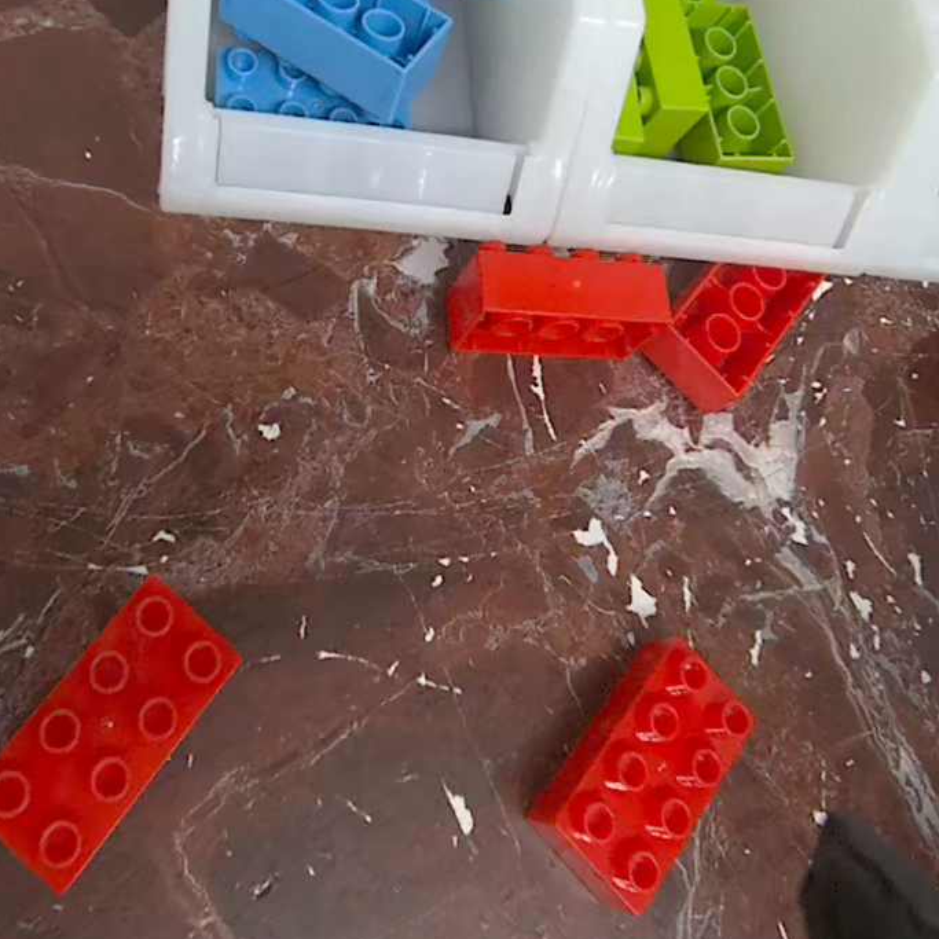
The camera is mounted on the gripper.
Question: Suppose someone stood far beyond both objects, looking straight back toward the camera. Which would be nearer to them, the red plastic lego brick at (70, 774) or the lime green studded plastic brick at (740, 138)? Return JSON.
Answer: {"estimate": "the lime green studded plastic brick"}

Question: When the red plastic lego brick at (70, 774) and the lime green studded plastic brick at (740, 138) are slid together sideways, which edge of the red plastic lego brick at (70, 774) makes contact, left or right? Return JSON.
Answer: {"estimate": "right"}

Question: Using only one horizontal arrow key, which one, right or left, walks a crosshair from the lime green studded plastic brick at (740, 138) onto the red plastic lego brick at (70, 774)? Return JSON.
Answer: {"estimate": "left"}

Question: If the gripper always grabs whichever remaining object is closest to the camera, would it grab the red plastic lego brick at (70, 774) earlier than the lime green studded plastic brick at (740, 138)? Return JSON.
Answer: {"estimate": "yes"}

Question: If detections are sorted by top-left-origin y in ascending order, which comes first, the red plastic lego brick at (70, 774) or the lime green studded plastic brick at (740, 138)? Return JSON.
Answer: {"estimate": "the lime green studded plastic brick"}

